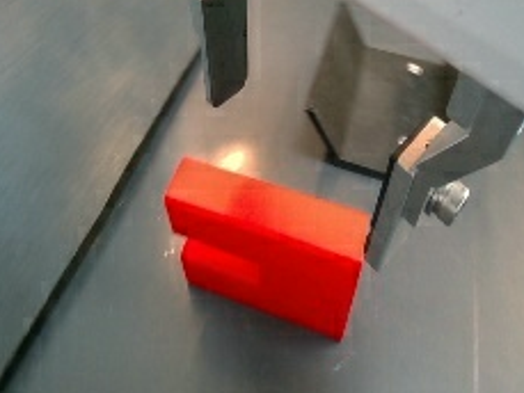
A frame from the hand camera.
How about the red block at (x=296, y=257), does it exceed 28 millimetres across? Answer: yes
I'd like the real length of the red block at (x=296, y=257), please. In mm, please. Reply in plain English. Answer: The overall length of the red block at (x=296, y=257) works out to 99 millimetres.
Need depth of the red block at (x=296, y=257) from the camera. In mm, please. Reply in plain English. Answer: The red block at (x=296, y=257) is at a depth of 173 millimetres.
